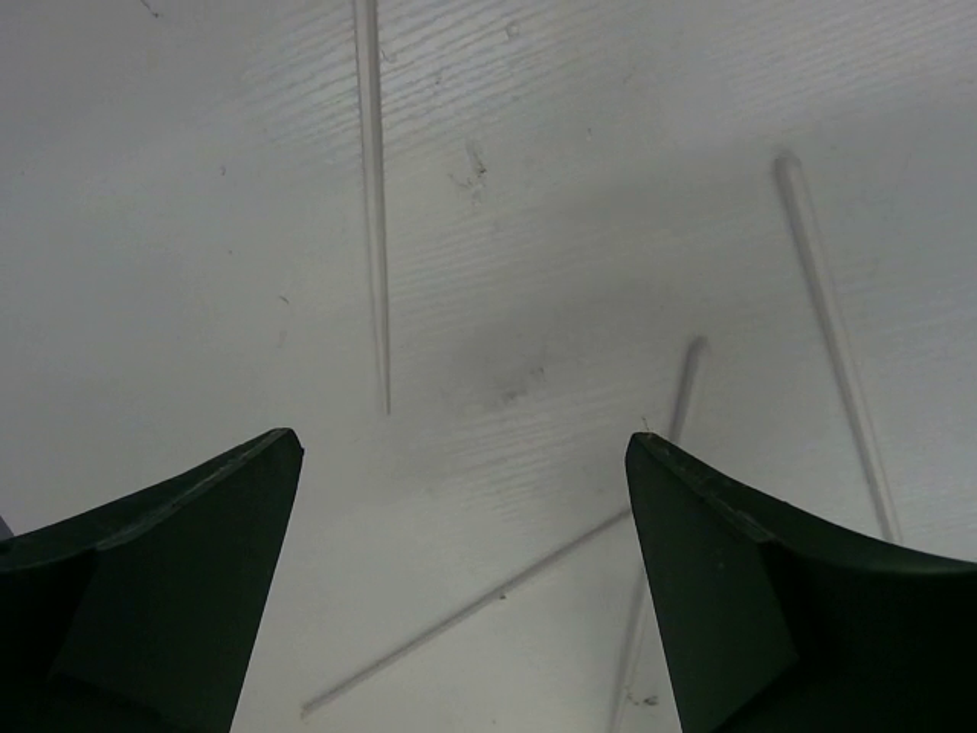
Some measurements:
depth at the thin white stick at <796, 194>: 0.214 m
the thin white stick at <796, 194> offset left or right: right by 0.118 m
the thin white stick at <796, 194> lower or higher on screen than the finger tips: higher
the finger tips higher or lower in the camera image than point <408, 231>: lower
